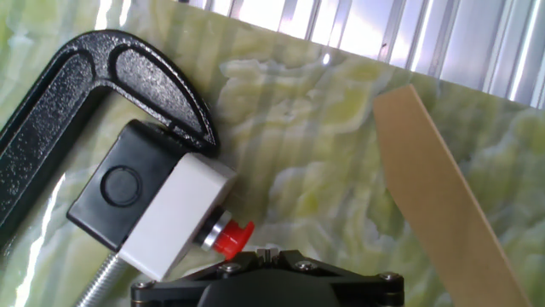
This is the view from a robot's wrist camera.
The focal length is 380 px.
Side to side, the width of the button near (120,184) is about 2.2 cm.
